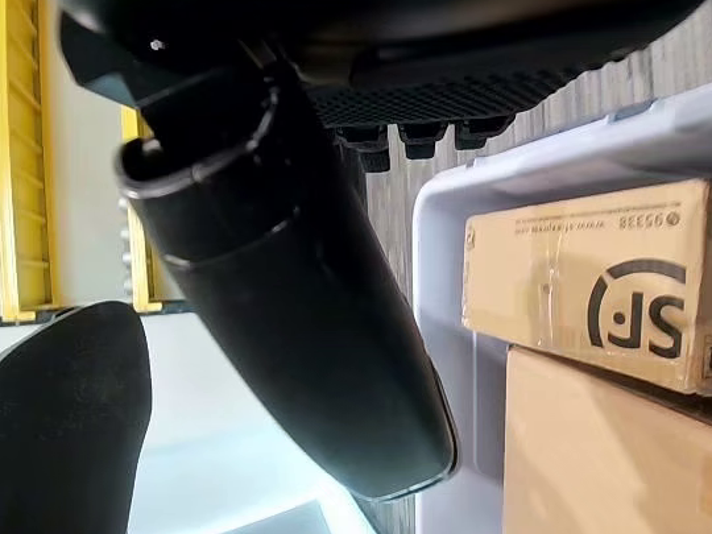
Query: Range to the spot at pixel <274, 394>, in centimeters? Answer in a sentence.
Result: The z-distance from the camera to the spot at pixel <274, 394> is 7.4 centimeters.
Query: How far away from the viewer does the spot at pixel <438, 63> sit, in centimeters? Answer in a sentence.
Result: In this image, the depth of the spot at pixel <438, 63> is roughly 6.3 centimeters.
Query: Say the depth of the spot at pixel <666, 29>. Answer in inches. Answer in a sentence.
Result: The camera sees the spot at pixel <666, 29> at a depth of 2.1 inches.
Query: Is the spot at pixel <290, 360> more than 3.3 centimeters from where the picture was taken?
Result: Yep.
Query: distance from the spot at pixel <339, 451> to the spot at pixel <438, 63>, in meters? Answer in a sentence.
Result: Measured point to point, the spot at pixel <339, 451> and the spot at pixel <438, 63> are 0.075 meters apart.
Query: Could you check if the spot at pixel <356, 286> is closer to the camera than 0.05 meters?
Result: Nope.
